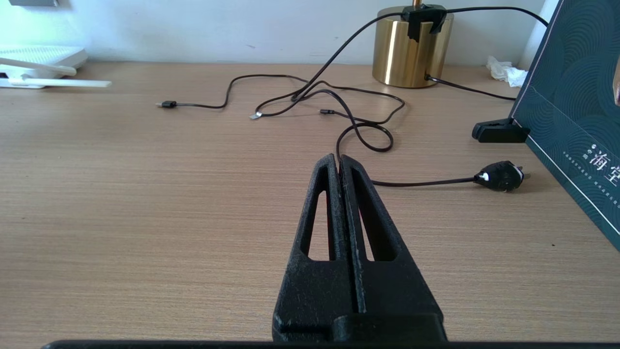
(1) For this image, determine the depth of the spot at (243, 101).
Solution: 516mm
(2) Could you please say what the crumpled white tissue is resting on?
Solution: The crumpled white tissue is resting on the wooden table.
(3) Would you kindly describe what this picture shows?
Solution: A black gripper reaches over a wooden table holding tangled black cables, a shiny gold-coloured cylindrical base, a white device with antenna-like arms, some crumpled white tissue and a dark teal panel with white characters.
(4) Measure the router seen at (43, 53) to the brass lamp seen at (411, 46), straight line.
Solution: 688mm
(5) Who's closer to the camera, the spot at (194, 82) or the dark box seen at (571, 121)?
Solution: the dark box seen at (571, 121)
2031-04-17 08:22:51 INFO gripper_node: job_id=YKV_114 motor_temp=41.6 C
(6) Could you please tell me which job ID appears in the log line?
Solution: The job ID in the log line is YKV_114.
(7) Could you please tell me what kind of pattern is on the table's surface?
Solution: The table's surface has a light brown wood-grain pattern.
